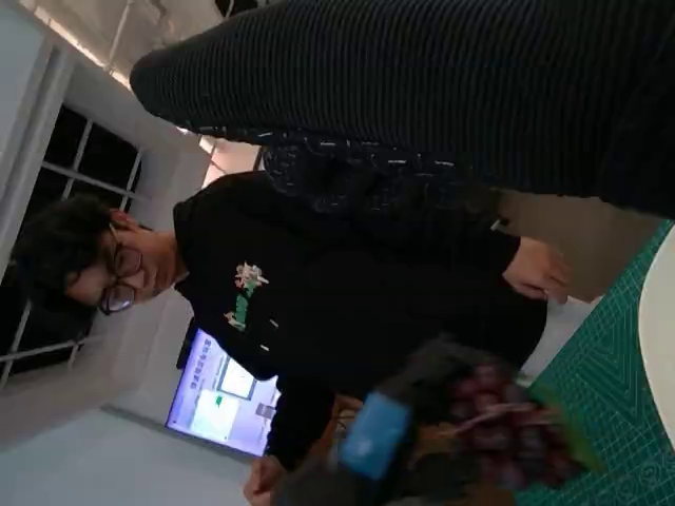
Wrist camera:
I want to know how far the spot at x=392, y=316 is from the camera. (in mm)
Estimated at 596 mm.
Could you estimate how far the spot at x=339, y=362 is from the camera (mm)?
It's roughly 625 mm from the lens.
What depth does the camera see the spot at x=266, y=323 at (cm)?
Approximately 64.8 cm.
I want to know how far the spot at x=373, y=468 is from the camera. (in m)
Roughly 0.221 m.
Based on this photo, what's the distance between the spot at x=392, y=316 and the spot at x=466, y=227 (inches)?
About 6.5 in, straight-line.
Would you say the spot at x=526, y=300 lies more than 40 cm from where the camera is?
Yes
